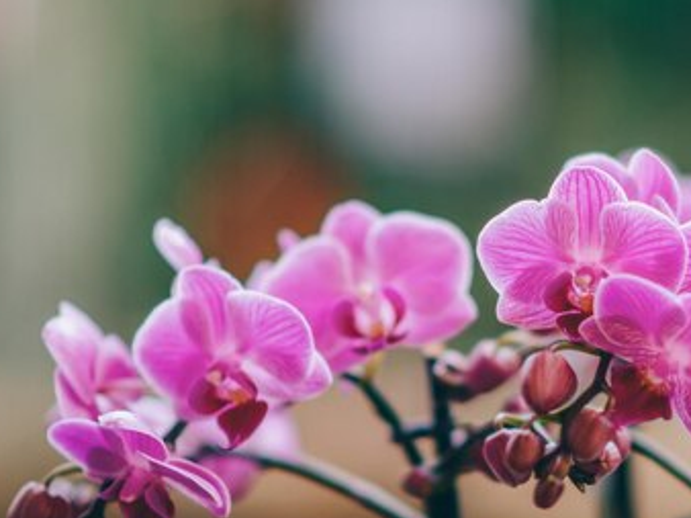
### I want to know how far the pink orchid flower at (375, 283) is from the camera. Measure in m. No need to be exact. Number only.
0.54

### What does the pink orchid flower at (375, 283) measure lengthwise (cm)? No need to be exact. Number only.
6

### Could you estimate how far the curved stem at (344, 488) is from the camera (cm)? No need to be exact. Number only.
54

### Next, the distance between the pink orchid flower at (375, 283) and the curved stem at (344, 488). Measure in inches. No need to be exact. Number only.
2

